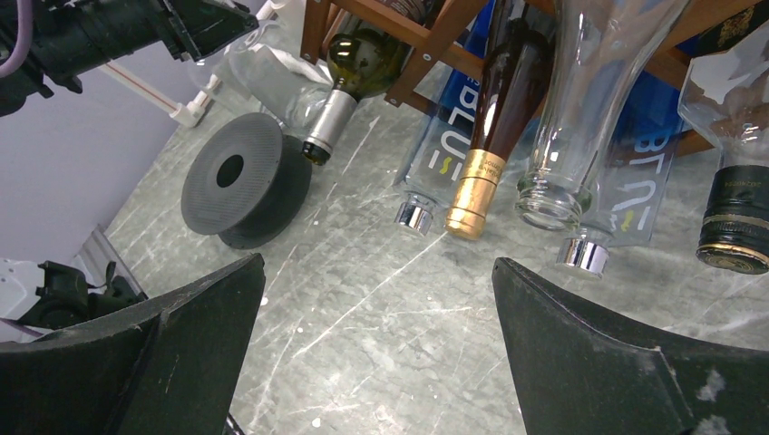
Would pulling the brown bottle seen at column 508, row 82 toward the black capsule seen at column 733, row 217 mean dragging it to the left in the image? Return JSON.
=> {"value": "no"}
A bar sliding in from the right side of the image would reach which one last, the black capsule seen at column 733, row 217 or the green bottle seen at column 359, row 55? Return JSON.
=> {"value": "the green bottle"}
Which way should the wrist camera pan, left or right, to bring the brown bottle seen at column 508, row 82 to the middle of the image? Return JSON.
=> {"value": "right"}
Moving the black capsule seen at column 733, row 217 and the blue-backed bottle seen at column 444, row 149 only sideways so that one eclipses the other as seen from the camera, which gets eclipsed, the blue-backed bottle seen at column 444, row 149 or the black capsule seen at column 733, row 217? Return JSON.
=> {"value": "the blue-backed bottle"}
